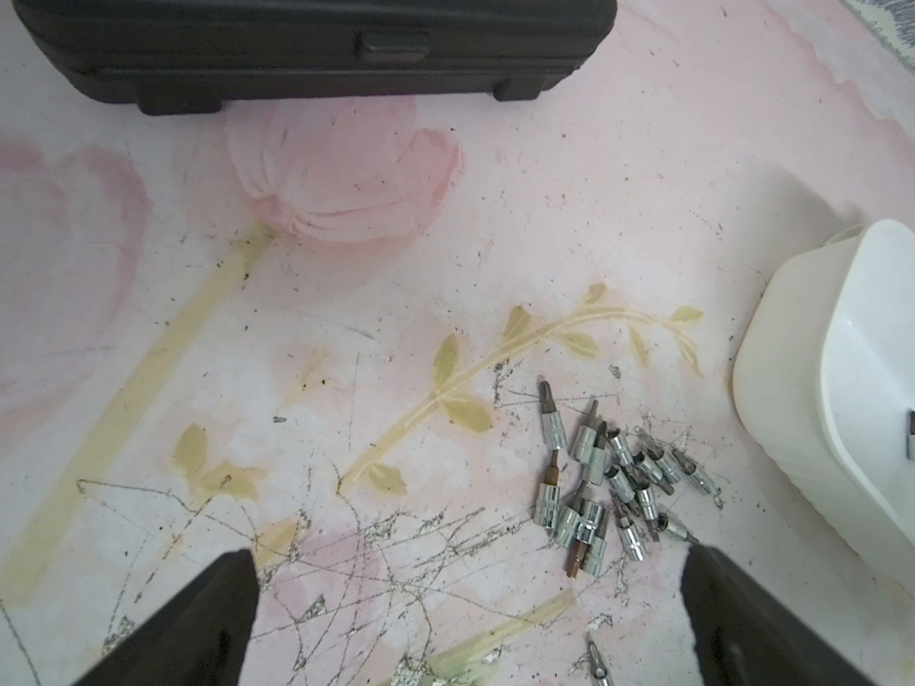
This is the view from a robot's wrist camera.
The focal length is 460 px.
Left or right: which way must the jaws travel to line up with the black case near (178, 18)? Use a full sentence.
From the hand's current position, the black case near (178, 18) is to the left.
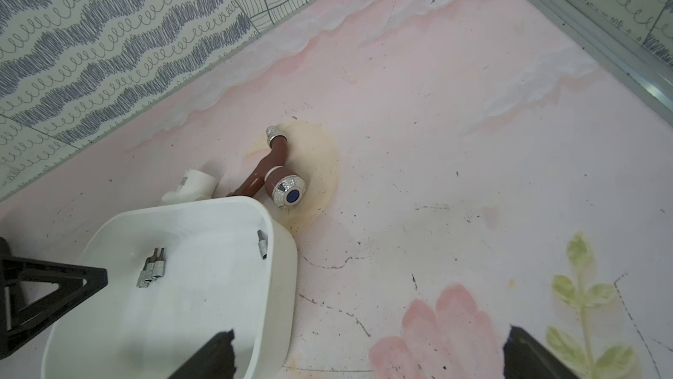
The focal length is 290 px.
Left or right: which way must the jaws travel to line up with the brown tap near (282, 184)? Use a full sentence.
From the hand's current position, the brown tap near (282, 184) is to the left.
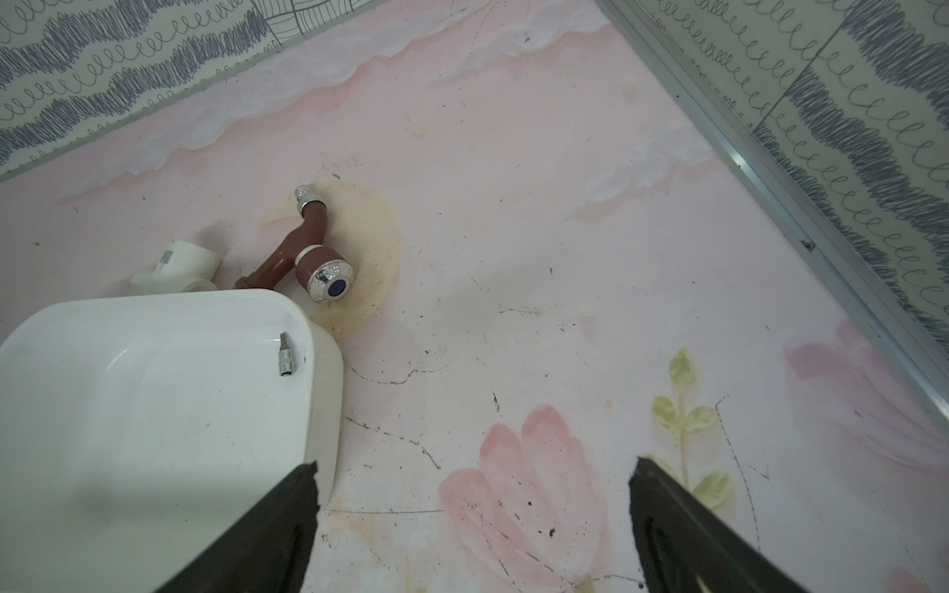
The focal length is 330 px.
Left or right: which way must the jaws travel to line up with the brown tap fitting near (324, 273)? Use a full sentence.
From the hand's current position, the brown tap fitting near (324, 273) is to the left.
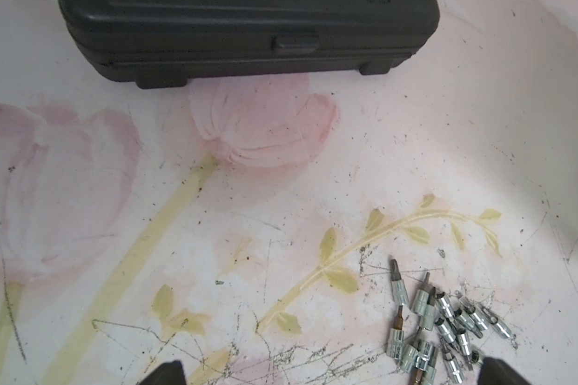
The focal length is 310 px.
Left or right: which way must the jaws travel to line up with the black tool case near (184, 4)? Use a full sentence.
From the hand's current position, the black tool case near (184, 4) is to the left.
